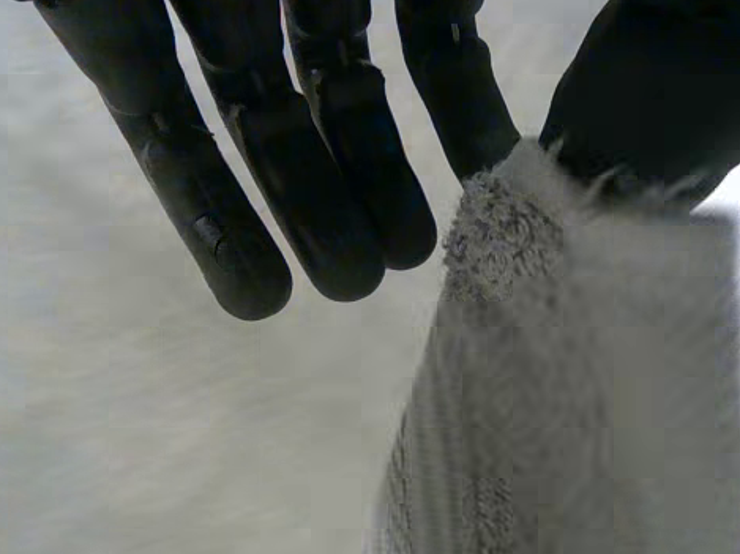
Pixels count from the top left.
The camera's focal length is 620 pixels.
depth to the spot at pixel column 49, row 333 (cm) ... 58
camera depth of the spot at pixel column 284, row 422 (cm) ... 61
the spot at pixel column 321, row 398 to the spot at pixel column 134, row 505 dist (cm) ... 19
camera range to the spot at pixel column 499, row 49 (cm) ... 83
